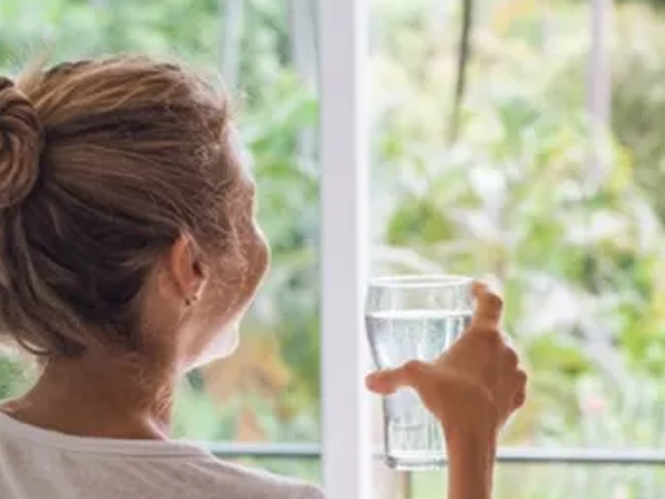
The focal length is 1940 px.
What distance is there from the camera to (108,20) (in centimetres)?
381

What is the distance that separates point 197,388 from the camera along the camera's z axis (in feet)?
12.3

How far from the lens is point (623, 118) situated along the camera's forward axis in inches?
140

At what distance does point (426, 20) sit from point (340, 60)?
8.6 inches

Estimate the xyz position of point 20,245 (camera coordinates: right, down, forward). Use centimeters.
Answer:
(-22, 0, 137)

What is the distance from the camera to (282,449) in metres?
3.73

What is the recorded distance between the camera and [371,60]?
3657 millimetres

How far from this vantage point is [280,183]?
3.69 metres

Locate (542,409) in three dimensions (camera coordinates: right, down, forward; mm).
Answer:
(390, 297, 3616)

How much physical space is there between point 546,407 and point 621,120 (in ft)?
1.79

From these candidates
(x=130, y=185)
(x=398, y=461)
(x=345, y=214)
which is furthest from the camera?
(x=345, y=214)

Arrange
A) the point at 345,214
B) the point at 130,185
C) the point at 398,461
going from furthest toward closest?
1. the point at 345,214
2. the point at 398,461
3. the point at 130,185

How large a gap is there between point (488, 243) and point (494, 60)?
34 cm

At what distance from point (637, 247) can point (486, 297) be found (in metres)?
2.14

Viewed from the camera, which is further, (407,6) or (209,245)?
(407,6)

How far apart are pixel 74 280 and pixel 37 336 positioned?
6 centimetres

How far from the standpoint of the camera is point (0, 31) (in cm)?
387

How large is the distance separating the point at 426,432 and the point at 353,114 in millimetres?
1749

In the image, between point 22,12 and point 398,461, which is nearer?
point 398,461

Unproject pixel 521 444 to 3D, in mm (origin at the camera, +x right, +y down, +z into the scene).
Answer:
(352, 363, 3633)

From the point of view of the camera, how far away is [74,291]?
1.37 metres

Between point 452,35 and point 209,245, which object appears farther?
point 452,35

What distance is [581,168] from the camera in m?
3.58
